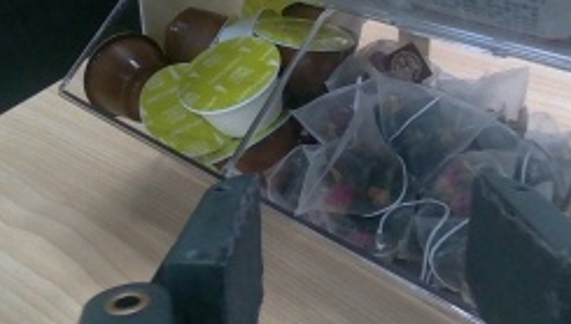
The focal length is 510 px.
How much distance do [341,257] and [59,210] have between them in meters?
0.18

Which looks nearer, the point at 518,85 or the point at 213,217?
the point at 213,217

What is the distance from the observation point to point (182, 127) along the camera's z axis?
0.846 feet

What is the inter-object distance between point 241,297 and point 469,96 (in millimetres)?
190

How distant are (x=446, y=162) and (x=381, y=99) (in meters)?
0.04

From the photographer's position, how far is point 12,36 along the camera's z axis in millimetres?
1019

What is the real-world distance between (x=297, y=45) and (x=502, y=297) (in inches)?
7.41

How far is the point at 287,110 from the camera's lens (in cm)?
25.0

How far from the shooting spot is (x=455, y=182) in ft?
0.67

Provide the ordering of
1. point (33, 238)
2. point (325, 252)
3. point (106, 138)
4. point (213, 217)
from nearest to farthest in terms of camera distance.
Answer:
point (213, 217) → point (325, 252) → point (33, 238) → point (106, 138)

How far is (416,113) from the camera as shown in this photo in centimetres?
22.4

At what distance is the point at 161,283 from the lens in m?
0.07

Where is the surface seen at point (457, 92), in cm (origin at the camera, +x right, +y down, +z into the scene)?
(8.4, -3.4, 24.1)

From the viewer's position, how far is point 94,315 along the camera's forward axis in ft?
0.22

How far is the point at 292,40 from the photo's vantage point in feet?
0.84

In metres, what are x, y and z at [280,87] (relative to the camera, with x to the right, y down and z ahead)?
(-0.002, -0.033, 0.232)

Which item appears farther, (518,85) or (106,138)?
(106,138)

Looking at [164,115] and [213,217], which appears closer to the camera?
[213,217]

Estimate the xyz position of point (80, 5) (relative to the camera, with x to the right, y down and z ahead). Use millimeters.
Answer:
(-415, -317, 1077)

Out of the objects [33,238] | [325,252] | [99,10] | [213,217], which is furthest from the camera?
[99,10]

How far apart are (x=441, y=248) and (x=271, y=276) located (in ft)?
0.36

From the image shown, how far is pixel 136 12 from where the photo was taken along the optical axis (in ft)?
1.01

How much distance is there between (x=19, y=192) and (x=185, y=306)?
0.32m
